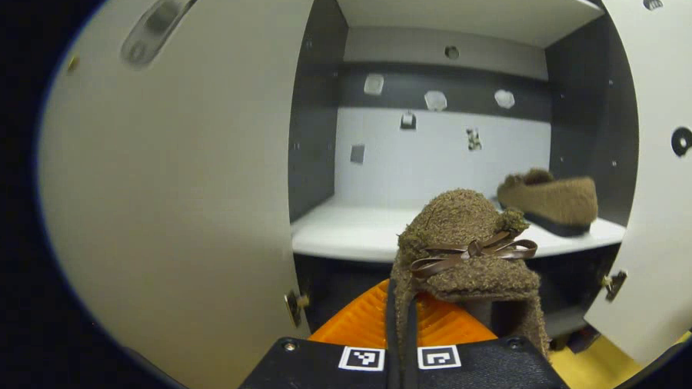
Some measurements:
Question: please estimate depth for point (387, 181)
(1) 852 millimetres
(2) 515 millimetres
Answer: (2) 515 millimetres

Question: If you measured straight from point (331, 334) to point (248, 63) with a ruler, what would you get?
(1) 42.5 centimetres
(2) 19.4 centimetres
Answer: (2) 19.4 centimetres

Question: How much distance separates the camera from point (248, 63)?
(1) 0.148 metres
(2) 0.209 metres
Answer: (1) 0.148 metres

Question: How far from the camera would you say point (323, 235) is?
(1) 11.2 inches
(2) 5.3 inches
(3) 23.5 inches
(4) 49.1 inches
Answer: (1) 11.2 inches

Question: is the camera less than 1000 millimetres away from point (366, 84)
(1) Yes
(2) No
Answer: (1) Yes

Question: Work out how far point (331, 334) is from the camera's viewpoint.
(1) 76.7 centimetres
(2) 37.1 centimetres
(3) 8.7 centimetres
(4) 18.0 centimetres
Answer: (3) 8.7 centimetres

